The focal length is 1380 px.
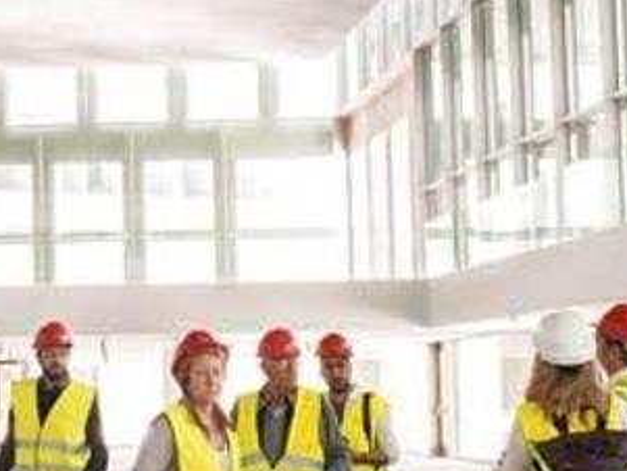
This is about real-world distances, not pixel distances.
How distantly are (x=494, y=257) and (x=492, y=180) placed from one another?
4698mm

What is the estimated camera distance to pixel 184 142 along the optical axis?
127 feet

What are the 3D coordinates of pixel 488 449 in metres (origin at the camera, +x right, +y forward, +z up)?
(3.66, 29.85, -4.54)

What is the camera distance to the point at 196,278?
87.2 feet

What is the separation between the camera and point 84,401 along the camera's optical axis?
263 inches

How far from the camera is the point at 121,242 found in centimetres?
3679

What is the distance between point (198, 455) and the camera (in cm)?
490

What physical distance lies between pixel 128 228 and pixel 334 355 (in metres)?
31.6

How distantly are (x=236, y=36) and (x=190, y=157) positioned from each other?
18.4ft

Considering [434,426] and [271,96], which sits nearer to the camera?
[434,426]

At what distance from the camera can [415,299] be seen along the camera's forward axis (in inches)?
1049

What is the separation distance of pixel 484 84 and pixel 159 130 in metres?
13.0

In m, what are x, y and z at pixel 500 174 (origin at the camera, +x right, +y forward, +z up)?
(3.55, 27.51, 1.16)

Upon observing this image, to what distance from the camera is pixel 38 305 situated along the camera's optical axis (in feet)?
84.4

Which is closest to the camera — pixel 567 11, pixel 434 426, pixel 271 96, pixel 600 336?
pixel 600 336

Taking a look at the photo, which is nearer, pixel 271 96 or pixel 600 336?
pixel 600 336

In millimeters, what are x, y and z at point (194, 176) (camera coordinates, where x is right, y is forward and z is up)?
(-3322, 38618, 1663)

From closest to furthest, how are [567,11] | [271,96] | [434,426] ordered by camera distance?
[567,11] → [434,426] → [271,96]

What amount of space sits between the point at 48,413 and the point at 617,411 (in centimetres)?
282

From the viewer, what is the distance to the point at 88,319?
26.1m

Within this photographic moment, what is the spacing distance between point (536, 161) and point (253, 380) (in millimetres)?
13660

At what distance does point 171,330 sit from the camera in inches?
1042
